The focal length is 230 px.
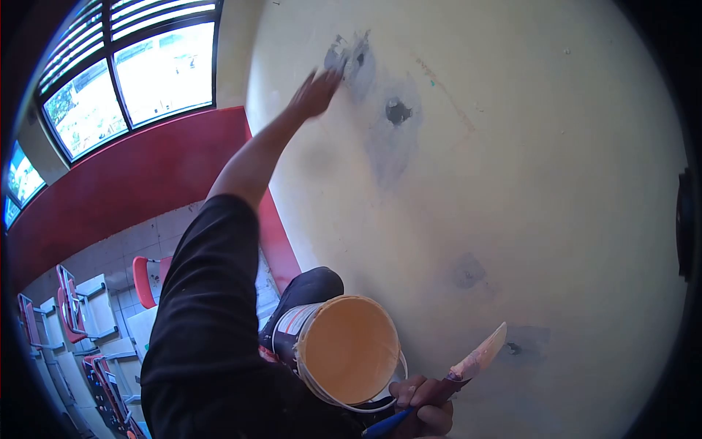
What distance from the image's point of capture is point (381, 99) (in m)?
0.377

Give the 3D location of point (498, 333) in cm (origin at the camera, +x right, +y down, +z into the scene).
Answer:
(17.1, 12.6, 19.8)

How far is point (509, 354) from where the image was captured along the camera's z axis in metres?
0.266

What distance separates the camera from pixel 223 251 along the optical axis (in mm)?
190

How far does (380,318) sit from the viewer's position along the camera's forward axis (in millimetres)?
370

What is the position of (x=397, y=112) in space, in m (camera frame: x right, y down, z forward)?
(0.082, -0.201, 0.359)

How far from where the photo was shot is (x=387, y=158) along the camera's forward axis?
1.358 feet

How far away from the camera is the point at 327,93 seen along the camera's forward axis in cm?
43.6

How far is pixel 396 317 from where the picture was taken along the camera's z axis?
0.530 m

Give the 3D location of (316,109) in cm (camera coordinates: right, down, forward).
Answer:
(-7.5, -24.8, 43.5)

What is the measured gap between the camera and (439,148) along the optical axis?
1.025 feet

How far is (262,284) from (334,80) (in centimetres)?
195.2

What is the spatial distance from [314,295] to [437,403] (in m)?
0.350

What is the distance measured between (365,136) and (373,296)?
42.1 cm

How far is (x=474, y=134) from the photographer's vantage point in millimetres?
255
